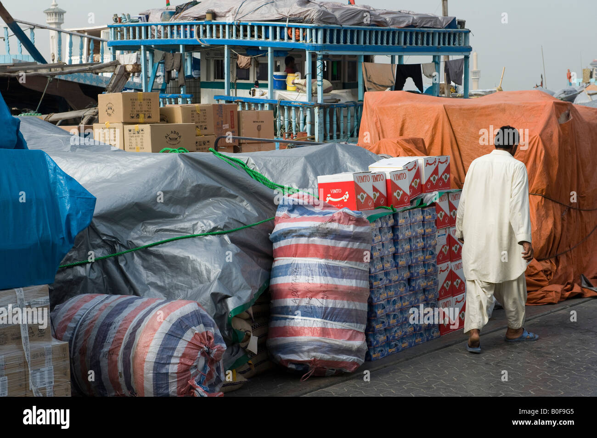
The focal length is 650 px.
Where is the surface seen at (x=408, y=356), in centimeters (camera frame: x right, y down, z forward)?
(97, 122, 573)

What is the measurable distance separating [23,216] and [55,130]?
14.9 ft

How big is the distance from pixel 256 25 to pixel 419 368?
12687 mm

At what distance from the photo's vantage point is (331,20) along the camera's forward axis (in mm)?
15312

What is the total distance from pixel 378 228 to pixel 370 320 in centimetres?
80

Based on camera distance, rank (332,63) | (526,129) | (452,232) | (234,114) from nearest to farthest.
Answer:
(452,232) < (526,129) < (234,114) < (332,63)

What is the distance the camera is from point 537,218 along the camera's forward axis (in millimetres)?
7875

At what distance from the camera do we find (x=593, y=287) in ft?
27.0

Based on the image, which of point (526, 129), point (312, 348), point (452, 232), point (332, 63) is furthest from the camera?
point (332, 63)

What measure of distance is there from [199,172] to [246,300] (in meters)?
1.40

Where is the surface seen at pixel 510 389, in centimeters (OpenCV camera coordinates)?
(163, 131, 496)

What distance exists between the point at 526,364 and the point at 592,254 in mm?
3788

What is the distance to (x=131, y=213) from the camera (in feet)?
17.8

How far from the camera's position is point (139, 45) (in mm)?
19625

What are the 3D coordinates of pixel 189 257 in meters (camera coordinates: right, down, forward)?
(-0.86, 0.30, 5.11)

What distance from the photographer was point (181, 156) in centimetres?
584

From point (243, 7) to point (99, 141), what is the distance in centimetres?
1014

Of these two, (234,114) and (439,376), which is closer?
(439,376)

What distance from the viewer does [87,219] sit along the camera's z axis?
4.04m

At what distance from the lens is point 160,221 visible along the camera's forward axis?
5.46 meters

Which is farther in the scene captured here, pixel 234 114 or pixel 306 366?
pixel 234 114

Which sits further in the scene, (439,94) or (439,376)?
(439,94)
